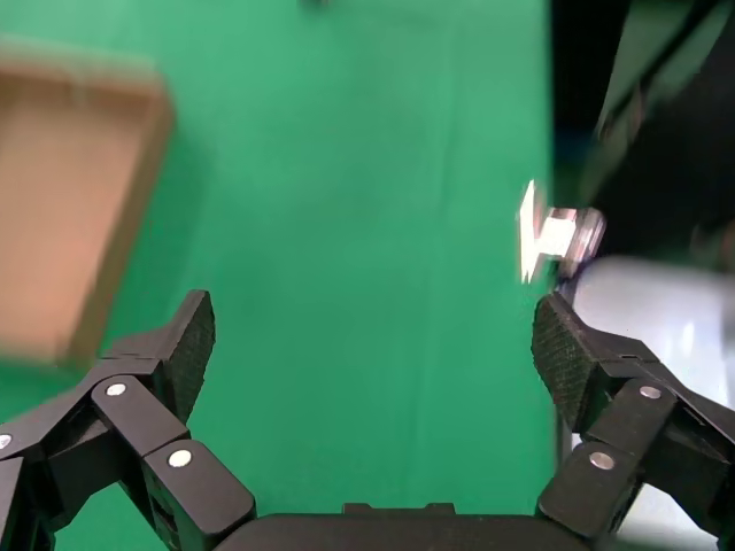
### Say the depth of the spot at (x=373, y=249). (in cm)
42.7

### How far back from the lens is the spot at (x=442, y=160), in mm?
466

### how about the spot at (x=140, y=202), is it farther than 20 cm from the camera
Yes.

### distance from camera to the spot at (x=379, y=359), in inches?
15.5

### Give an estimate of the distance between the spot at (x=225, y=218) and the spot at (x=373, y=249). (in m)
0.130

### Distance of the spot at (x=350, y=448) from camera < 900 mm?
Yes.

